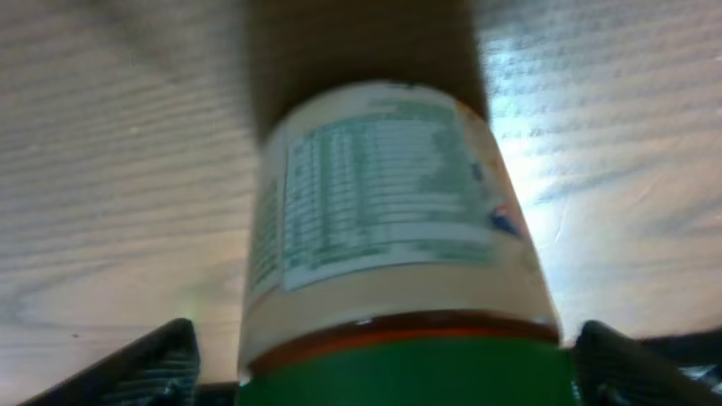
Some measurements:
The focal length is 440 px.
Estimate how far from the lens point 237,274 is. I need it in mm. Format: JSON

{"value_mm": 187}

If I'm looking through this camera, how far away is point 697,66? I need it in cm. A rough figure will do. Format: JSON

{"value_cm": 10}

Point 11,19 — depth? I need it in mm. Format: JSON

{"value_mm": 89}

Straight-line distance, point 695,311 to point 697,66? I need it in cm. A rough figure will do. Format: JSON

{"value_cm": 20}

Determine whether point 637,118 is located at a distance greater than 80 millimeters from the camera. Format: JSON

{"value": true}

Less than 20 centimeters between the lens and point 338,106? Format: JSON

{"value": true}

